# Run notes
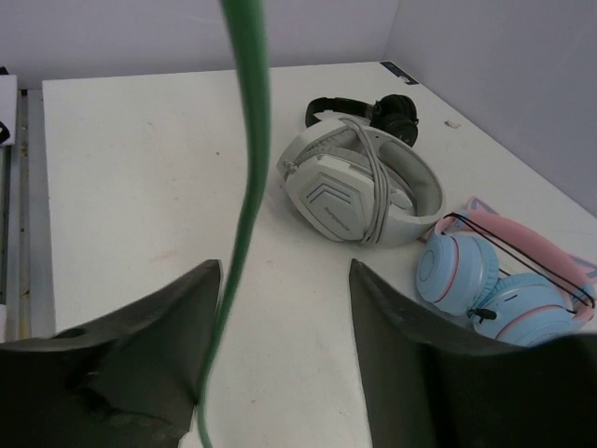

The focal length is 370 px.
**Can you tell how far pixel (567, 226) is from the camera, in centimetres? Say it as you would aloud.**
Fifty-two centimetres

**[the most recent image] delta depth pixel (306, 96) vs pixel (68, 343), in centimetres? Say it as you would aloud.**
Sixty centimetres

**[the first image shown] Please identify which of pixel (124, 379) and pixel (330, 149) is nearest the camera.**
Pixel (124, 379)

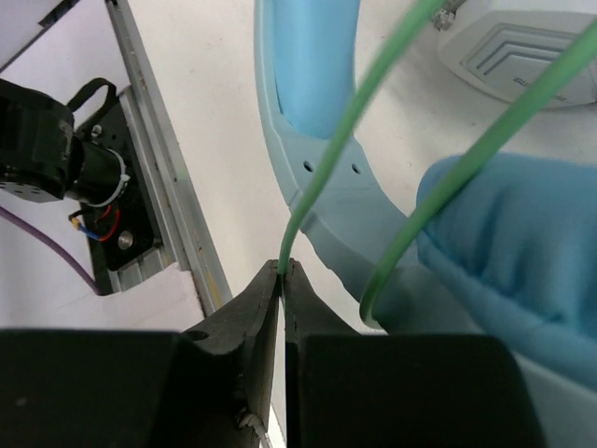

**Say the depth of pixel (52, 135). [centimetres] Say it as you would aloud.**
Thirty centimetres

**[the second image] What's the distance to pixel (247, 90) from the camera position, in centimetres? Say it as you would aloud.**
Thirty-seven centimetres

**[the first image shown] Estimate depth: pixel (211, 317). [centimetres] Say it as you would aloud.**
Thirteen centimetres

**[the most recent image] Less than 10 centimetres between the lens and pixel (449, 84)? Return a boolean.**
False

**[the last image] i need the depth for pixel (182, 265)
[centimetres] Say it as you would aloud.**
Thirty-six centimetres

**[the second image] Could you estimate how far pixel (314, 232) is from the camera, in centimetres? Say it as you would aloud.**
Eleven centimetres

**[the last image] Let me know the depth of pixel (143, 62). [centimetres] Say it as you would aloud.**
Forty-four centimetres

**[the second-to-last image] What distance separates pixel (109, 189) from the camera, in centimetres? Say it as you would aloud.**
Forty-three centimetres

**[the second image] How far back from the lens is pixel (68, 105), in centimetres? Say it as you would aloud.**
Thirty-five centimetres

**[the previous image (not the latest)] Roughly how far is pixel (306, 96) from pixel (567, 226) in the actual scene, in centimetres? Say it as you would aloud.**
Forty-six centimetres

